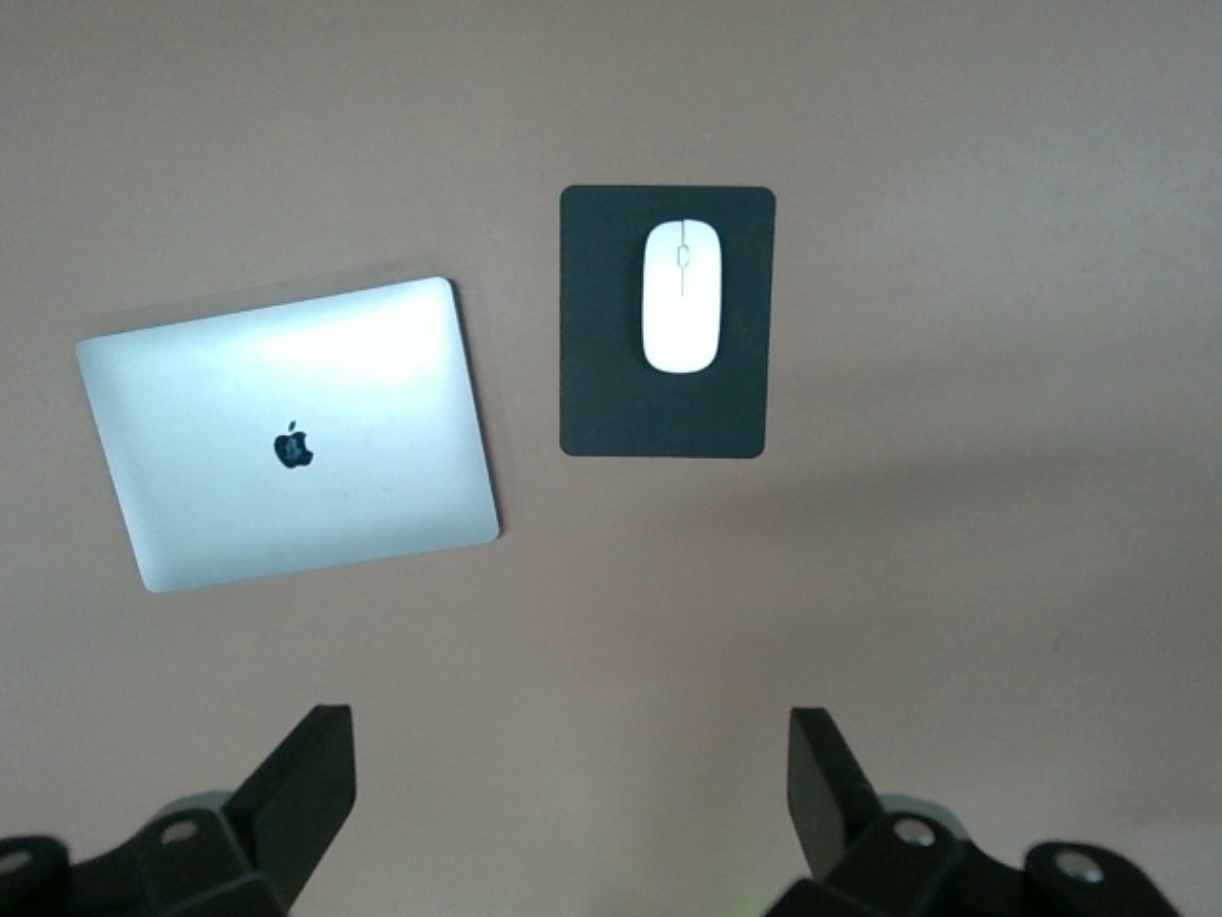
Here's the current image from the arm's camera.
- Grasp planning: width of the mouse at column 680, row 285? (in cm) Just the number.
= 5.9
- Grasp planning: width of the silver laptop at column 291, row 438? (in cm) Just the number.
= 21.2
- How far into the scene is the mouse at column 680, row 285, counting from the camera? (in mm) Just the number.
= 554
